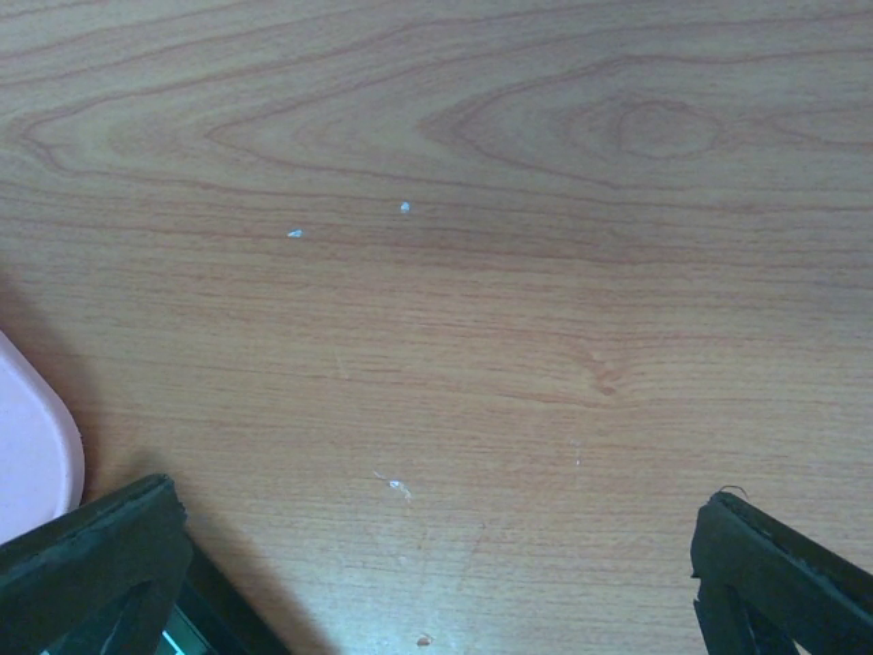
how much distance between gripper fingers and the pink tray located at (x=41, y=444)
Answer: ~15.1 centimetres
